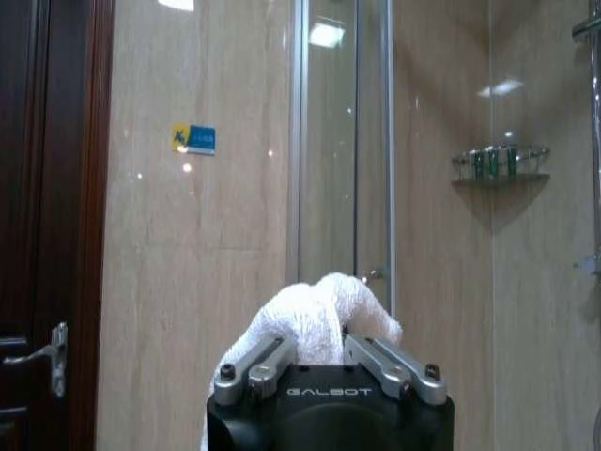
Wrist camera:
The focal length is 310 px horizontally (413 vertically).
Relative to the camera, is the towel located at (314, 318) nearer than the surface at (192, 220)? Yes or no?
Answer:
yes
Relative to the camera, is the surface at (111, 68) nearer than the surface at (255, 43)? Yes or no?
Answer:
yes
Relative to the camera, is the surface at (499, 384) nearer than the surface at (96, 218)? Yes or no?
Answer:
no
